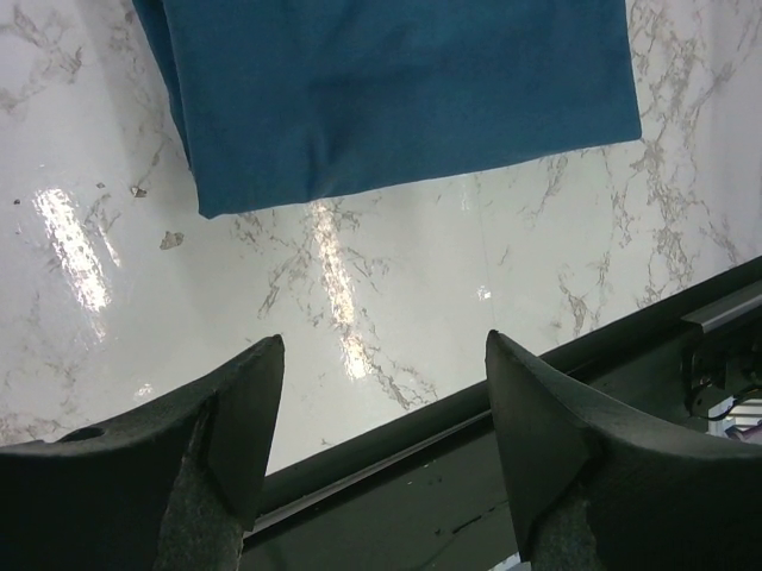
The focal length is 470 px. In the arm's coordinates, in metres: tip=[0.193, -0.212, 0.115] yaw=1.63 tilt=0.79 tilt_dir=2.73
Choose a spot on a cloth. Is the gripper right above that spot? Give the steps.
Cloth: pixel (305, 100)
Spot straight below the gripper: (300, 287)
Gap right in the image ~ -0.002 m
Gap up in the image ~ 0.088 m
Image right, in the arm's axes = (cos(yaw), sin(yaw)) = (cos(1.63), sin(1.63)) = (-0.059, 0.998)
Image up, in the arm's axes = (-sin(yaw), cos(yaw)) = (-0.998, -0.059)
Move = gap right * image right + gap up * image up = -0.002 * (-0.059, 0.998) + 0.088 * (-0.998, -0.059) = (-0.088, -0.007) m
Target = tip + move = (0.193, -0.212) + (-0.088, -0.007) = (0.105, -0.219) m
Distance to move = sqrt((-0.088)**2 + (-0.007)**2) = 0.088 m
Lined up (within 0.02 m)? 0.088 >= 0.02, so no
